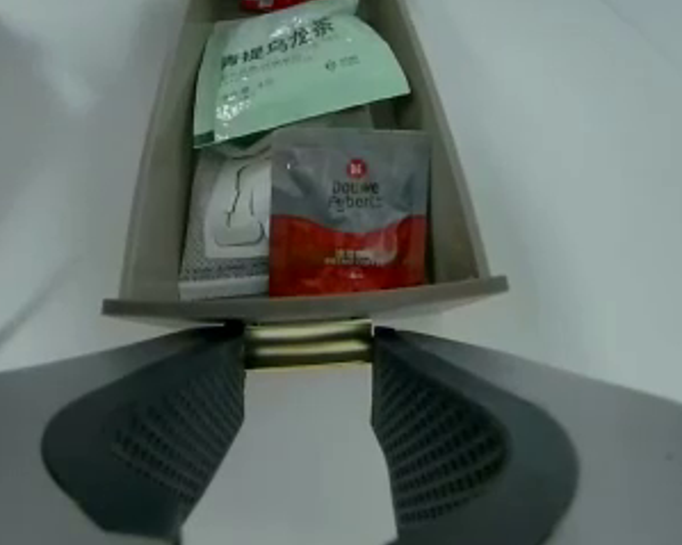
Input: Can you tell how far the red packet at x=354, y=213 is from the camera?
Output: Roughly 12.3 cm.
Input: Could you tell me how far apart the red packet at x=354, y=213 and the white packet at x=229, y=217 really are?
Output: Roughly 4.8 cm.
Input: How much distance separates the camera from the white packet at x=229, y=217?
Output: Roughly 12.8 cm.
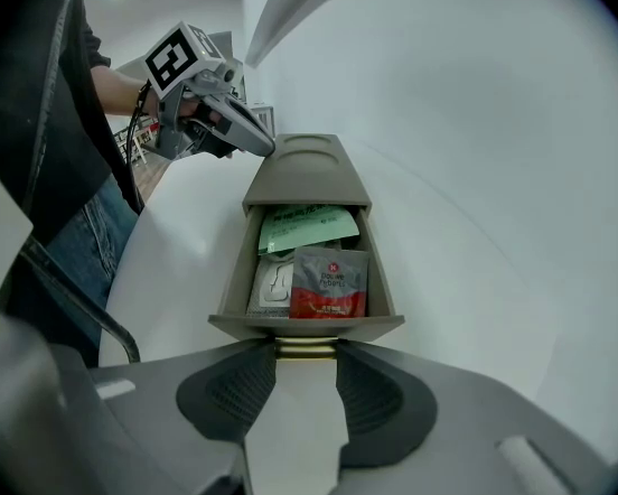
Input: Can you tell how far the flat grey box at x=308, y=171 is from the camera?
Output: Roughly 18.6 cm.
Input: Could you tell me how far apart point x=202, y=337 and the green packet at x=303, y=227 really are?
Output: Roughly 14.2 cm.
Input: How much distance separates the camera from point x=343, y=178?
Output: Roughly 17.8 cm.
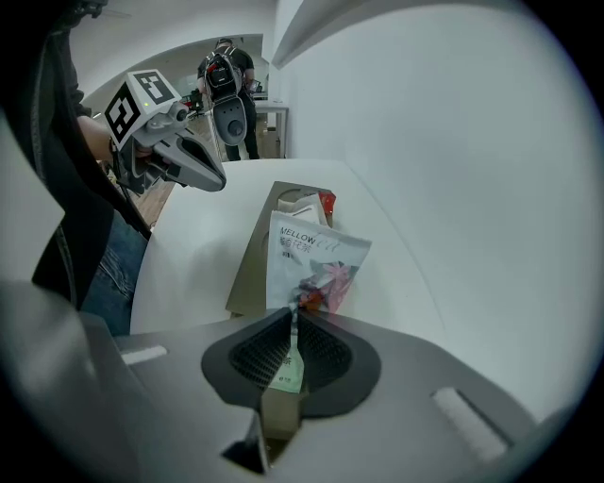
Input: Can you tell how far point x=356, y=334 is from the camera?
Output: Roughly 6.6 cm.
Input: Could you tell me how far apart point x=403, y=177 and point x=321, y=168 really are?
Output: Roughly 25.6 cm.
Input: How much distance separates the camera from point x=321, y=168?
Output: Roughly 44.6 cm.
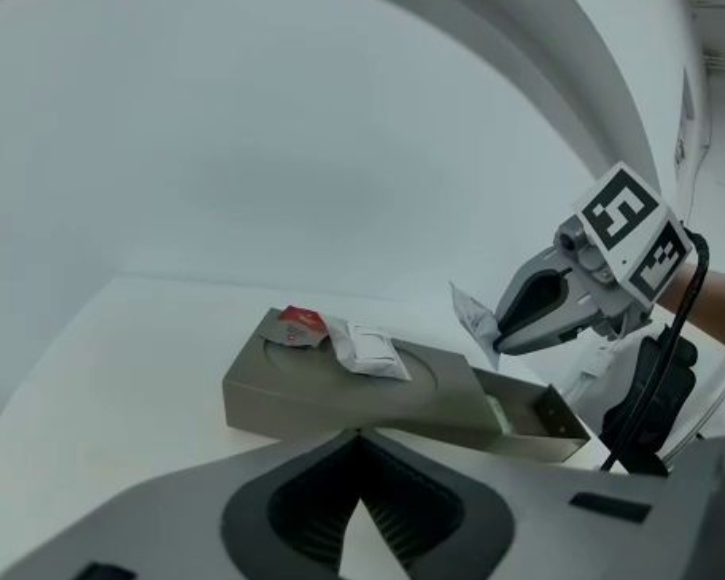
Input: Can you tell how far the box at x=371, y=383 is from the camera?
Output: Roughly 20.1 cm.
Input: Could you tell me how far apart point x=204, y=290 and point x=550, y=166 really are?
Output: Roughly 88.2 cm.
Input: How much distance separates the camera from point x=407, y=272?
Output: Roughly 54.1 cm.
